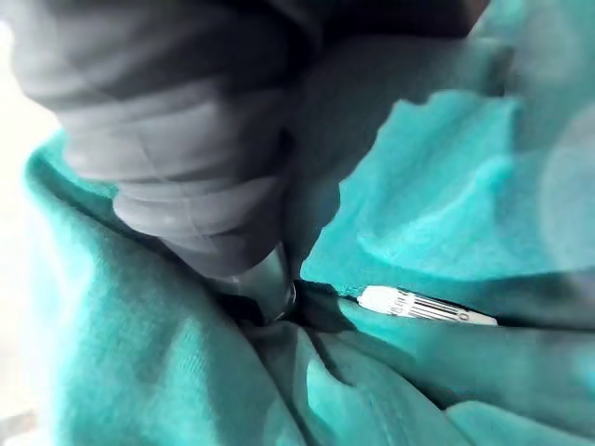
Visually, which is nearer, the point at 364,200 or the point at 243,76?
the point at 243,76

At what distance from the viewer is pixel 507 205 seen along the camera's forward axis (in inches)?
2.55

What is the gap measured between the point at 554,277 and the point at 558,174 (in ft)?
0.075

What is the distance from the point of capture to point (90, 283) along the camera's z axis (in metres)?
0.061

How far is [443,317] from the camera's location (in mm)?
77

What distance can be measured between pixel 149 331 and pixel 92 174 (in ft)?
0.114

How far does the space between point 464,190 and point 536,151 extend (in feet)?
0.054

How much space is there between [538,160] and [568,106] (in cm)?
1.3

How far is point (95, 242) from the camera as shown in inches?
2.54

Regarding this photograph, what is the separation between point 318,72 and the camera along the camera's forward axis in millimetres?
76

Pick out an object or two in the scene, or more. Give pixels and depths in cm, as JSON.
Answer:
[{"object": "small white label", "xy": [424, 305], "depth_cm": 7.8}]

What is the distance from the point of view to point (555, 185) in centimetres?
6.2

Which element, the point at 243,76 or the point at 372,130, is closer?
the point at 243,76

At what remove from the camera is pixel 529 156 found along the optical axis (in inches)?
2.41

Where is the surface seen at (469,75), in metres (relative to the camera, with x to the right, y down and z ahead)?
(0.044, -0.039, 0.069)

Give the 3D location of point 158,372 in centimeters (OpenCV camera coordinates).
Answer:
(-2.9, 3.0, 6.1)

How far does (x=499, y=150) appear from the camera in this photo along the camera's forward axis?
6.1 centimetres
